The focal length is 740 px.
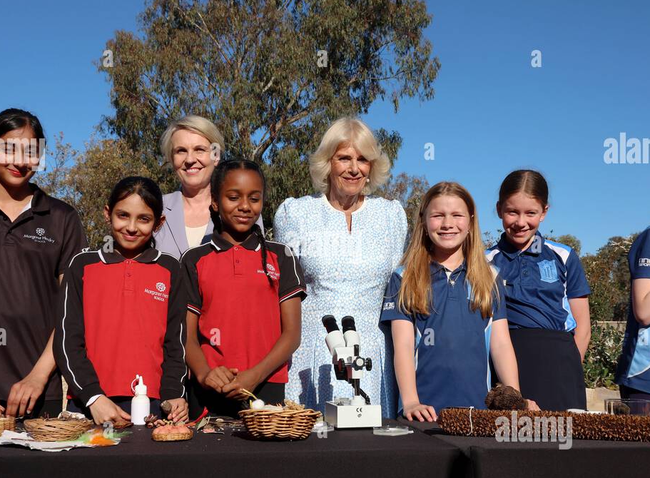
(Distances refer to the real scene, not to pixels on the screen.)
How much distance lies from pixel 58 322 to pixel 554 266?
2.74 m

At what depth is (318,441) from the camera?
2.74 m

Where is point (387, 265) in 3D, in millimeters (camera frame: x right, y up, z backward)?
(360, -152, -4276)

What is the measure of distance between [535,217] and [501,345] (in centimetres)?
86

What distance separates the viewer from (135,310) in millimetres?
3502

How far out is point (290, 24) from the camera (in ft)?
75.1

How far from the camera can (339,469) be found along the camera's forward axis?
99.3 inches

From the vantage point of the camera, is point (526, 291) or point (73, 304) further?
point (526, 291)

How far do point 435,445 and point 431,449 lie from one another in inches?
2.5

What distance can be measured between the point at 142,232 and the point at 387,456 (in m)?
1.77

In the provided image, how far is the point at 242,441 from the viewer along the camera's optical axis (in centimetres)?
272

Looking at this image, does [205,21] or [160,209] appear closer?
[160,209]

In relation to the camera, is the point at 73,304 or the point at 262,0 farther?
the point at 262,0

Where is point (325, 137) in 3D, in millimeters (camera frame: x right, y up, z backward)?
(0, 605, -4441)

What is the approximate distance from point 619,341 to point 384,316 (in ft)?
39.3

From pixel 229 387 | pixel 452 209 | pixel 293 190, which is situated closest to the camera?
pixel 229 387

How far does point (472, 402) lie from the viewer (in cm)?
373

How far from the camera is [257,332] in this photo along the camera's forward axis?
3659mm

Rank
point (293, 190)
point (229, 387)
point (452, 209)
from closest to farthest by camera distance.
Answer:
point (229, 387)
point (452, 209)
point (293, 190)

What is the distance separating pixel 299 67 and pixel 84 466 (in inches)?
801

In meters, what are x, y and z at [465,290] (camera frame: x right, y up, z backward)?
(0.73, -0.27, -3.83)

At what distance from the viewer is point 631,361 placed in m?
4.02

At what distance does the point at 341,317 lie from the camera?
4139 mm
